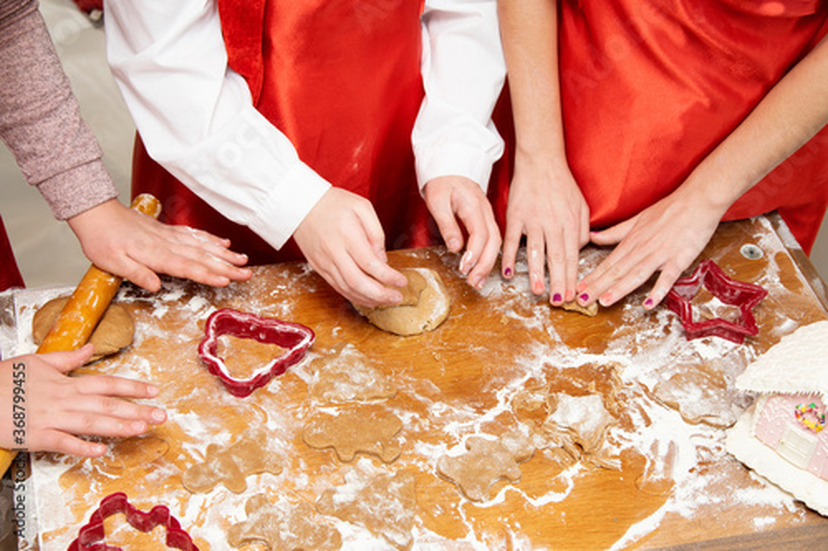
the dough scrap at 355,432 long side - 77 millimetres
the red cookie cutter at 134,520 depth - 889 millimetres
